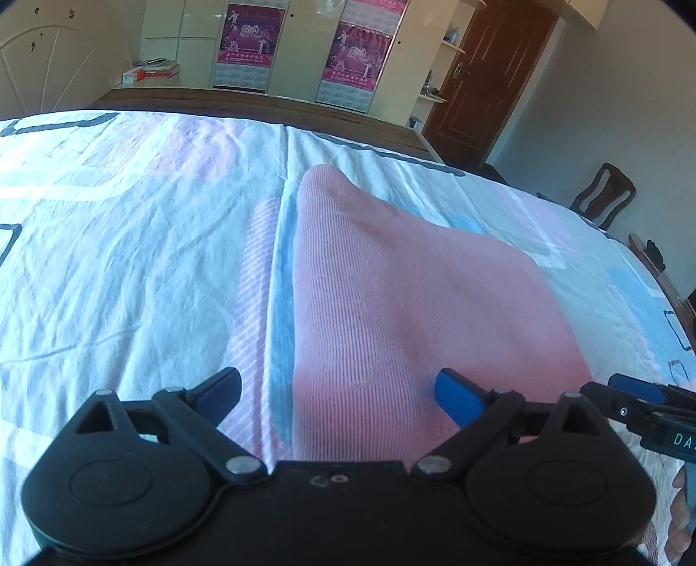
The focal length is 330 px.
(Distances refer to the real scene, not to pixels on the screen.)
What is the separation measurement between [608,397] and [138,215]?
379 millimetres

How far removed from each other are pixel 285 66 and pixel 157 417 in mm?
2372

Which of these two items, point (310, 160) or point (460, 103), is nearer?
point (310, 160)

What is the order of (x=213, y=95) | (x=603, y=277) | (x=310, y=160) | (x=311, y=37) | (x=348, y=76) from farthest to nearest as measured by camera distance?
(x=348, y=76), (x=311, y=37), (x=213, y=95), (x=603, y=277), (x=310, y=160)

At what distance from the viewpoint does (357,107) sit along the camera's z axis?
2.108 m

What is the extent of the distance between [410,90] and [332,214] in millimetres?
2412

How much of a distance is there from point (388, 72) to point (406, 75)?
0.137m

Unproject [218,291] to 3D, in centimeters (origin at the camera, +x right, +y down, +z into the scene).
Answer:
(-8.2, -0.3, 20.7)

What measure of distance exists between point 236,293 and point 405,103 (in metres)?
2.472

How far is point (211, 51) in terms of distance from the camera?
160.4 centimetres

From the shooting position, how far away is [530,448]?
0.193 feet

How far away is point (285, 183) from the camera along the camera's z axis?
31.1cm

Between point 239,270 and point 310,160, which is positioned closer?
point 239,270

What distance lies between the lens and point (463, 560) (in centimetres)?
3.5

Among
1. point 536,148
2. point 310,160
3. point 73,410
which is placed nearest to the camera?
point 73,410

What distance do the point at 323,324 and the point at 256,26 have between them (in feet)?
7.581

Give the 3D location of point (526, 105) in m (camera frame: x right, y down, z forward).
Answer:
(1.903, -1.949, 2.492)

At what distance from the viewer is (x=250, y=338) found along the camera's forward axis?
0.190 meters

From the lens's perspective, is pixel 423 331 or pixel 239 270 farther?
pixel 239 270

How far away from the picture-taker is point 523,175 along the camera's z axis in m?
2.644

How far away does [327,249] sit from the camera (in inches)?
7.68

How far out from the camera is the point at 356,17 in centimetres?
156.5

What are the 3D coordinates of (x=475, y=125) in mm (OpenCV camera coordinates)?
(1350, -1700, 2723)
